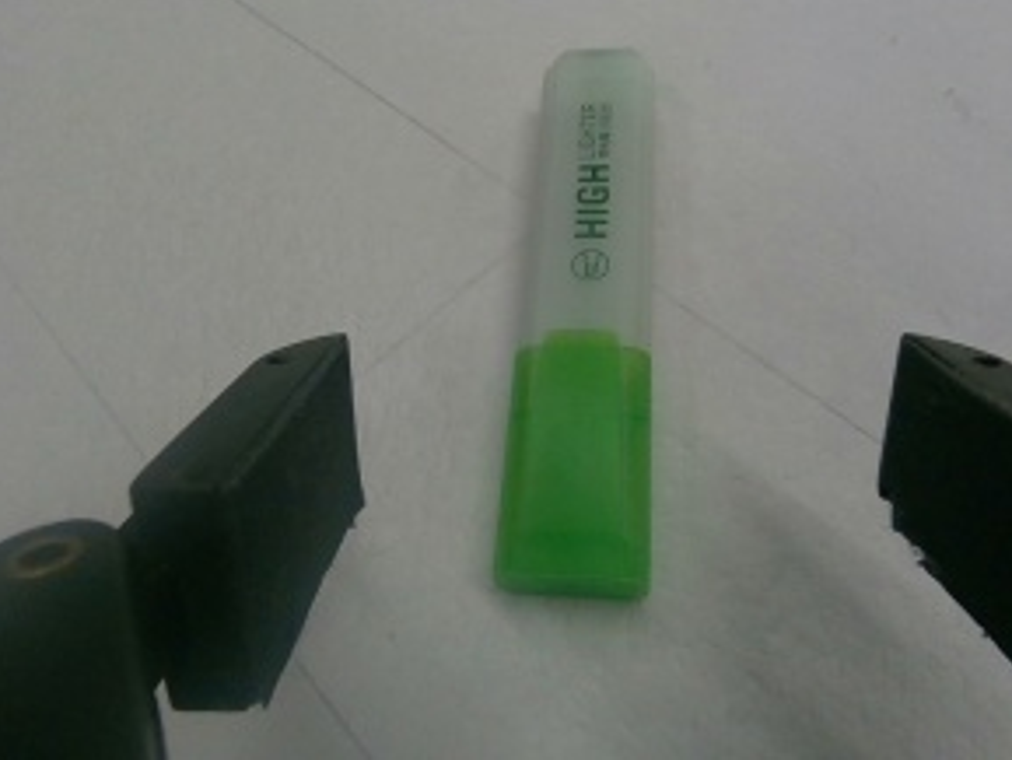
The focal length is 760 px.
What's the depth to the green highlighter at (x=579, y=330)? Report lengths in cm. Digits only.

13.2

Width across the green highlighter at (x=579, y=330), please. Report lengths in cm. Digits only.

2.2

